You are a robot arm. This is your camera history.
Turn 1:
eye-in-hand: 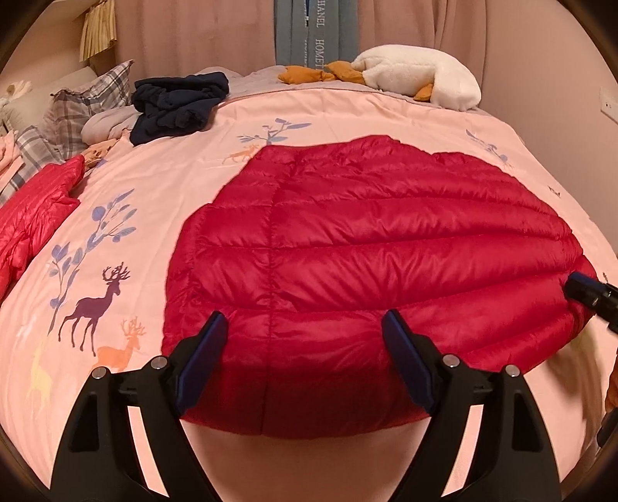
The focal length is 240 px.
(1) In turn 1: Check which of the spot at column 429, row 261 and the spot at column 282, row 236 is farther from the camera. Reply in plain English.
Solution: The spot at column 282, row 236, I'd say.
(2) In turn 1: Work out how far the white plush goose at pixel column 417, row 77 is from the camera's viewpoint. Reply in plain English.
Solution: Depth: 57.3 centimetres.
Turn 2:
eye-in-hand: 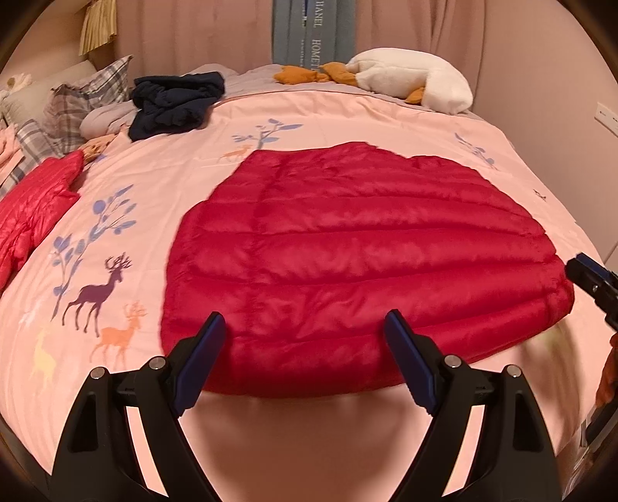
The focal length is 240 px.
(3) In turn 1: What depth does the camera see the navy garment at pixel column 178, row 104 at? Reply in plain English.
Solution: It's roughly 47.0 centimetres from the lens.
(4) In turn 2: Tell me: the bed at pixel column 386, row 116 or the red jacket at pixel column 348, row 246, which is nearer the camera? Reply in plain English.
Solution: the red jacket
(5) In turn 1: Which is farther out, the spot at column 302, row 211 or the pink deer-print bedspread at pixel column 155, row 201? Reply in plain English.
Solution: It would be the pink deer-print bedspread at pixel column 155, row 201.
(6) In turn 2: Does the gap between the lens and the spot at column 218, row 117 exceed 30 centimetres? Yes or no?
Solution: Yes
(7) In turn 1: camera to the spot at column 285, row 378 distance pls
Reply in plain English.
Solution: Somewhere near 10.0 centimetres.
